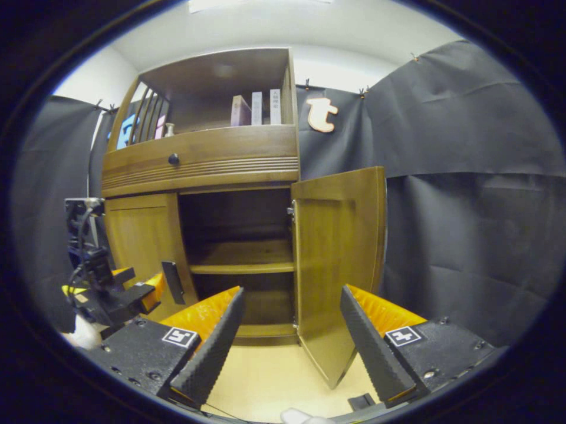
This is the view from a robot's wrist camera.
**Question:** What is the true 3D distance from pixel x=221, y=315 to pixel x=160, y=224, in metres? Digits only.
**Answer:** 0.404

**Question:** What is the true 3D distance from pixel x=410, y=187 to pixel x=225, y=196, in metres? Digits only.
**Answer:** 0.835

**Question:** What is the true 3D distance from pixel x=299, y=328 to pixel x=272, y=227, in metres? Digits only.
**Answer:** 0.484

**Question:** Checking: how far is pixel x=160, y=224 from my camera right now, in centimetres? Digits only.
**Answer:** 40.0

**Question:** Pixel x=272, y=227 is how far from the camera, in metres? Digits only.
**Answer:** 0.809

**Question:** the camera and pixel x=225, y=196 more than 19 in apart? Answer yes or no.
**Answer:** Yes.

